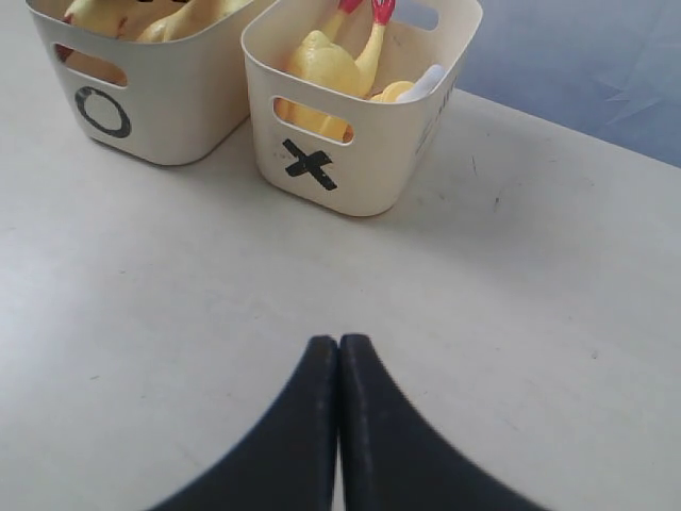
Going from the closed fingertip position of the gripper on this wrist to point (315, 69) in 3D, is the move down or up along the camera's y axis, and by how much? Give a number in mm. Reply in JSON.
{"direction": "up", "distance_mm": 186}

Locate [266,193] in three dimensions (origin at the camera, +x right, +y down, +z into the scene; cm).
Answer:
(-7.4, -4.1, 53.4)

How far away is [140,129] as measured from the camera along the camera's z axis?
51.1cm

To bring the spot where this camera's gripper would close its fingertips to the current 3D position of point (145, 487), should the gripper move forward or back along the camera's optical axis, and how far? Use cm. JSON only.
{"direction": "forward", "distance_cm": 22.3}

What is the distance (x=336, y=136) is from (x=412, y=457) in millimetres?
438

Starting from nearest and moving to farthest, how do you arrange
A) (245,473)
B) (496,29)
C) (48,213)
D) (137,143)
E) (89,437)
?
(245,473), (89,437), (48,213), (137,143), (496,29)

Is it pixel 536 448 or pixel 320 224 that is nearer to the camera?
pixel 536 448

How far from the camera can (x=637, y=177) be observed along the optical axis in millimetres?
610

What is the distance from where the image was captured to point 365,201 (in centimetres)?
49.8

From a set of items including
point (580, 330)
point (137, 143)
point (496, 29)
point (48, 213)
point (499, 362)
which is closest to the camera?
point (499, 362)

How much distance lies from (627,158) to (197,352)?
1.765ft

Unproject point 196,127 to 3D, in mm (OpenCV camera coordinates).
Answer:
(-142, -106, 524)

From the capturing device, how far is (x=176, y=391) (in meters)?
0.387

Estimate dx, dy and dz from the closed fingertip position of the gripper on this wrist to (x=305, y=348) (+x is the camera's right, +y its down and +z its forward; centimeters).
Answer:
(-2.5, 5.8, 29.1)

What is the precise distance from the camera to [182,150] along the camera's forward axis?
538 mm

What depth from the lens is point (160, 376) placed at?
394mm

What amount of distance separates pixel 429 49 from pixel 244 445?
603mm

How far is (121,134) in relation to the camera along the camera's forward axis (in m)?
0.524

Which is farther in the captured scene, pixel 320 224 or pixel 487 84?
pixel 487 84

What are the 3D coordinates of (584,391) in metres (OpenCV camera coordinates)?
(0.195, 0.125, 0.419)

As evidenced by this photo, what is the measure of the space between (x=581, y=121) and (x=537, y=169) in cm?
24.2

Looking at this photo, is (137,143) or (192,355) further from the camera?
(137,143)

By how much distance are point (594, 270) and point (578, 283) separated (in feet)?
0.089

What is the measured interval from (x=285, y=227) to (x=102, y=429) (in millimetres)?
228

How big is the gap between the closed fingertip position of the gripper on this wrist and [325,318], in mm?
323

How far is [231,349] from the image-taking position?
413 millimetres

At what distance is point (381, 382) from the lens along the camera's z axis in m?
0.093
